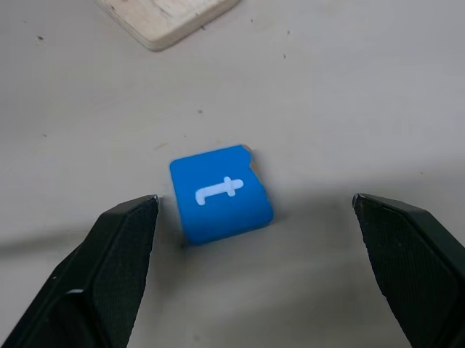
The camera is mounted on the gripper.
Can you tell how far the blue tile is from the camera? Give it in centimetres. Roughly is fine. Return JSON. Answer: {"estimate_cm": 10}
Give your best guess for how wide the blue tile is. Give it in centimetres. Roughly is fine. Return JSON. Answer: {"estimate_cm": 3}
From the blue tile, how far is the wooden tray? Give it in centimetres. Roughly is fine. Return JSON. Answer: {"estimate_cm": 9}
